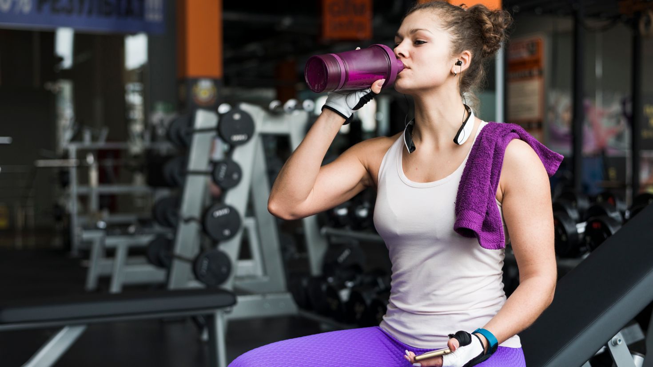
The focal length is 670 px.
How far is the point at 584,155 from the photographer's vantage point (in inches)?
312

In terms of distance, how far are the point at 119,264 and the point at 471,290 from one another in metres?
3.49

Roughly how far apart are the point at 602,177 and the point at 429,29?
691 centimetres

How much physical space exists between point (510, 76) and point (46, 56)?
5794 mm

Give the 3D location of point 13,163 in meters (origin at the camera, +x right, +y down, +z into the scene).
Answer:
(-4.12, -0.26, 8.81)

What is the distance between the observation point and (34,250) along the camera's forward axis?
6.88m

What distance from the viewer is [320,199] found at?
1.31 meters

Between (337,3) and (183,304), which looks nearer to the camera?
(183,304)

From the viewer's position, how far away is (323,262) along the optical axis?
3293 millimetres

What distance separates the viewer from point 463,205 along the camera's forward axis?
1086 mm

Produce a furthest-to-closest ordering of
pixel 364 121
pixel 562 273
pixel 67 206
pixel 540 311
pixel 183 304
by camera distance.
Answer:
1. pixel 364 121
2. pixel 67 206
3. pixel 562 273
4. pixel 183 304
5. pixel 540 311

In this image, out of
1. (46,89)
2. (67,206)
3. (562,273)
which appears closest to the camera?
(562,273)

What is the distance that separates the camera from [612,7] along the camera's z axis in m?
6.05

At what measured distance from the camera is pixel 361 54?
109 centimetres

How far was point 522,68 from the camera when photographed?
7535 millimetres

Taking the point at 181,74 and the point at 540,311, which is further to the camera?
the point at 181,74

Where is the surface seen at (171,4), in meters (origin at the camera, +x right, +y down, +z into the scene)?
(-1.63, -1.88, 7.02)

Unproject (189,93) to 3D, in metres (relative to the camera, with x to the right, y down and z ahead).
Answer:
(-1.37, -0.90, 6.71)

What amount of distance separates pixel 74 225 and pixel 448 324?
5.77 meters

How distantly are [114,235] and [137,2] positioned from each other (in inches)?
116

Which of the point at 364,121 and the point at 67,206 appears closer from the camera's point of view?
the point at 67,206

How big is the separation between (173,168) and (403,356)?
10.7ft

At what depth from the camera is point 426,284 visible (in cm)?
116
